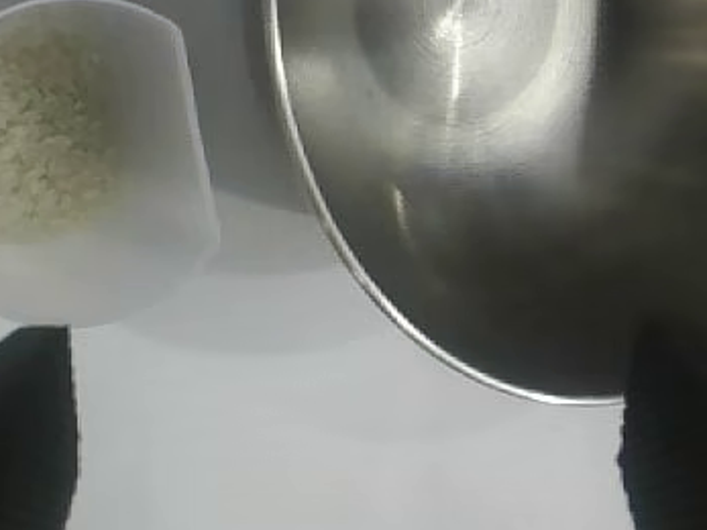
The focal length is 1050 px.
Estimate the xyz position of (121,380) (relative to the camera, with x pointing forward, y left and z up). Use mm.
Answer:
(329, 71, -35)

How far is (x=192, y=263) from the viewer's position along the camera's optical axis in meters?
0.331

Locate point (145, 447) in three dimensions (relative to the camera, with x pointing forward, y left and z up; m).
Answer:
(0.337, 0.065, -0.056)

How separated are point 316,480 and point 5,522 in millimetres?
269

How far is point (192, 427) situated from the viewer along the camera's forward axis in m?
0.343

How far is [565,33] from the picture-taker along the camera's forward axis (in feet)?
1.161

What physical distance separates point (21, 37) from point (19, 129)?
26 mm

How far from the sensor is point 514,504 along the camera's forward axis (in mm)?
412

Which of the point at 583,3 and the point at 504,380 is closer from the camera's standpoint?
the point at 504,380

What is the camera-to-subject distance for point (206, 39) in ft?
1.050

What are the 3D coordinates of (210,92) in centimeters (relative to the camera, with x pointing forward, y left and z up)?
(32.4, 4.4, 5.3)

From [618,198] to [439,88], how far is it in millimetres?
69

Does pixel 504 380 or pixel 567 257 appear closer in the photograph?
pixel 504 380

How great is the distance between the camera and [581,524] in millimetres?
430

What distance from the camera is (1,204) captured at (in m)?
0.299

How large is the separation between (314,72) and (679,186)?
0.122 metres

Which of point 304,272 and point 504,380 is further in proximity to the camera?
point 304,272

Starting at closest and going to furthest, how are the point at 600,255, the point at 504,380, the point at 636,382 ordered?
the point at 636,382 → the point at 504,380 → the point at 600,255

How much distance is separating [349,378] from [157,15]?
5.49 inches

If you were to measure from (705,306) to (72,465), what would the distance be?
0.744ft

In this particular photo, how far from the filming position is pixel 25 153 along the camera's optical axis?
0.298 metres

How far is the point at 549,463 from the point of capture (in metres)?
0.416

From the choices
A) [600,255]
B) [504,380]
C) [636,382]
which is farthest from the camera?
[600,255]
